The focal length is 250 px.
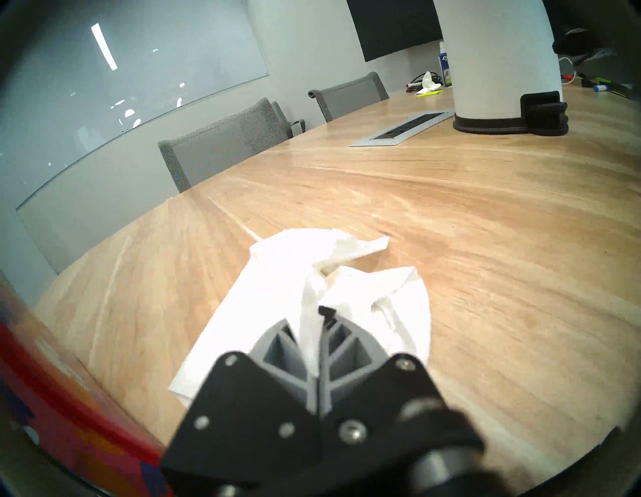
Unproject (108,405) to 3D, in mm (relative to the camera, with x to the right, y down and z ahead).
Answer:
(-109, 82, 98)

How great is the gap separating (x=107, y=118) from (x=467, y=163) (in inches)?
103.57

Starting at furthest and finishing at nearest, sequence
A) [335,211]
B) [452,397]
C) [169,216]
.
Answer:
[169,216] > [335,211] > [452,397]

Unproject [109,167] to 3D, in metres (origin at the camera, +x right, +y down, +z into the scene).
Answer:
(-1.822, -0.691, 1.831)

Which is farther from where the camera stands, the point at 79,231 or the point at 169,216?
the point at 79,231

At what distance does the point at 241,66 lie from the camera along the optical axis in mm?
2131

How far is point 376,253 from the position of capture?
0.573 ft

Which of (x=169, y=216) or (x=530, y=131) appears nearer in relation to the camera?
(x=530, y=131)

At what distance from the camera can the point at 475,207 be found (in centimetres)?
18.0

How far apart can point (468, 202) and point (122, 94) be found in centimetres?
266.3

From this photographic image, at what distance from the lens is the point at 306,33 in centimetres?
162.8

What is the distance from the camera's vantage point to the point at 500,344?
0.095 metres

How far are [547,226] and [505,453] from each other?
0.466 ft

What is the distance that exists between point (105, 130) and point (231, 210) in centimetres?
234.3

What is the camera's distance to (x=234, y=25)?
1.957 metres

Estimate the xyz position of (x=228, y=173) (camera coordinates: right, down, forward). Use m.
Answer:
(-0.258, -0.209, 0.683)

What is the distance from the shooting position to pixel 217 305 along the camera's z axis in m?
0.186

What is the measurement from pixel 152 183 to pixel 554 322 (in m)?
2.634

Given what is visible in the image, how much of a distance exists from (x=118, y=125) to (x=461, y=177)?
8.530 feet

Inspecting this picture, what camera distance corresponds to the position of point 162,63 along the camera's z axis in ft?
5.837

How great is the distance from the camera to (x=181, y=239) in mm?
350

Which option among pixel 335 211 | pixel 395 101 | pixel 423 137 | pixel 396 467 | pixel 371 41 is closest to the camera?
pixel 396 467
